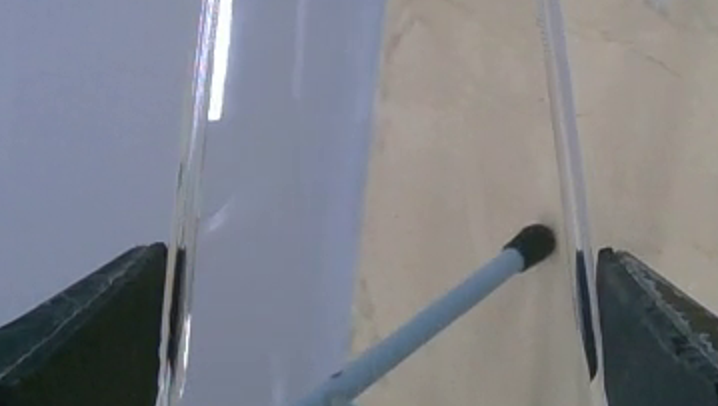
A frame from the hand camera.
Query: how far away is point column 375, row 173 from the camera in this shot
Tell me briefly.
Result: 616 millimeters, roughly.
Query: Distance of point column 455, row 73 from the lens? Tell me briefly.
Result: About 536 millimeters from the camera.
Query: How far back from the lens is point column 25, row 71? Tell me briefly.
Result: Its depth is about 547 millimeters.
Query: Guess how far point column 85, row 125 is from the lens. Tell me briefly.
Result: 571 millimeters or so.
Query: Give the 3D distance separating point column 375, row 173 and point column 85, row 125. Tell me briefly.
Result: approx 197 millimeters
